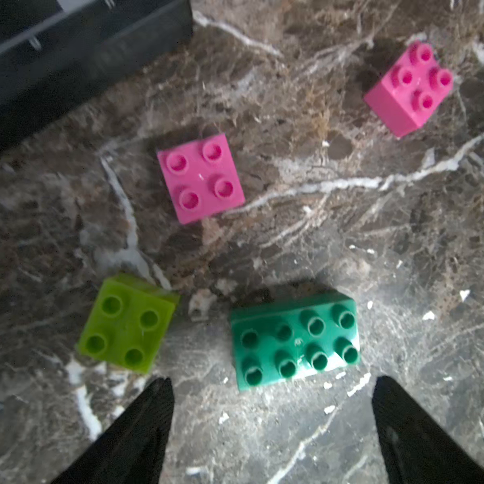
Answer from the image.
Is it true that the lime square brick at (134, 308) is anywhere but the right half of the image?
yes
To grab the lime square brick at (134, 308) from the side while staying clear of the pink lego brick at (413, 88), approach from its left or right side, camera's view?
left
Would the pink lego brick at (413, 88) appear on the left or right if this photo were shown unmirrored?
right
